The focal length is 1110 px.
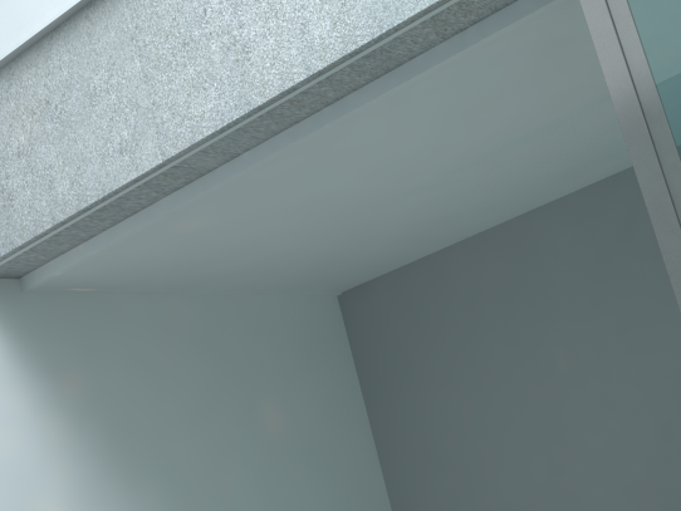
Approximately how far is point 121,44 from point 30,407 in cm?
134

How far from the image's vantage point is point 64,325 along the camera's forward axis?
422cm

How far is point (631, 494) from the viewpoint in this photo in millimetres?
4499

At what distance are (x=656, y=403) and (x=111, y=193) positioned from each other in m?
2.33

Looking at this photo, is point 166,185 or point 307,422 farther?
point 307,422

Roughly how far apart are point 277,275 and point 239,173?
1427mm

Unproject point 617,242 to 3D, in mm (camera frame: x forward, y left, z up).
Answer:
(4579, -1157, 53)

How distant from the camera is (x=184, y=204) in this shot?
11.9 feet

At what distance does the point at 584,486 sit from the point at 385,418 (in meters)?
1.08

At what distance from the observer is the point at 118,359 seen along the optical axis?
435 centimetres

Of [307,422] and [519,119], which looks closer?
[519,119]

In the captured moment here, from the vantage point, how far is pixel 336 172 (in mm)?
3705

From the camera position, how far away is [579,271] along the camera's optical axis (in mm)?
4687

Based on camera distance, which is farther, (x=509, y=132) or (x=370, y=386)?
(x=370, y=386)

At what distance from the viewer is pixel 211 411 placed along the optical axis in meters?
4.62

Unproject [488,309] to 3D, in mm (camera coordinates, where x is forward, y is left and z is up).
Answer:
(4966, -664, -243)

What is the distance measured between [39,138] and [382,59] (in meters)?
1.33

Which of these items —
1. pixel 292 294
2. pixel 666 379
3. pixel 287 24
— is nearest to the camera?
pixel 287 24

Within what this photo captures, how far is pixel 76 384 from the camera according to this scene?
416 centimetres

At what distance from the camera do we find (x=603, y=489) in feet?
15.0

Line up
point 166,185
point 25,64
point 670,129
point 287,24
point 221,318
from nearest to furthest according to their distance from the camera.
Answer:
point 670,129
point 287,24
point 166,185
point 25,64
point 221,318

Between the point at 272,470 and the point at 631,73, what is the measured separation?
2825 mm

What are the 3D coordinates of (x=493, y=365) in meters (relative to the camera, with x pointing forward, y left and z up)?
(4.94, -0.68, -0.49)
